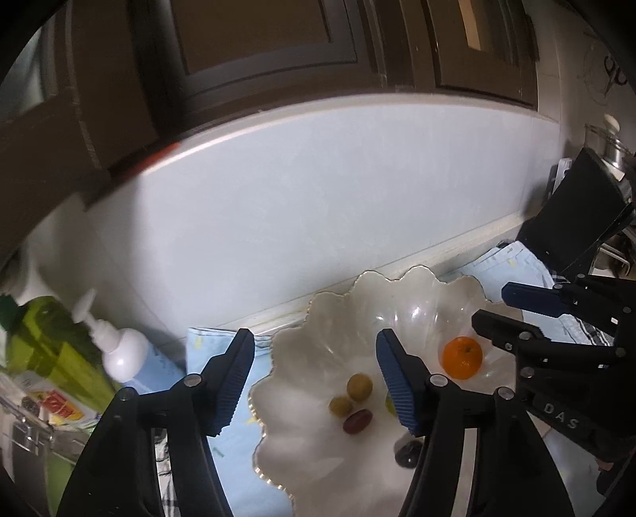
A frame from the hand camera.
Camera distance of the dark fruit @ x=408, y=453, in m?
0.156 m
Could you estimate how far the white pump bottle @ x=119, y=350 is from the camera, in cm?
16.6 cm
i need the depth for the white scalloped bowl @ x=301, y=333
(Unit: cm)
24.5 cm
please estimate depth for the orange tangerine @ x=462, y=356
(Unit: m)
0.202 m
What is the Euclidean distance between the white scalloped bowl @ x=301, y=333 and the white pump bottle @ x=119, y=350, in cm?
18.8 cm
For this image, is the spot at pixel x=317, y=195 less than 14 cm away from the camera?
No
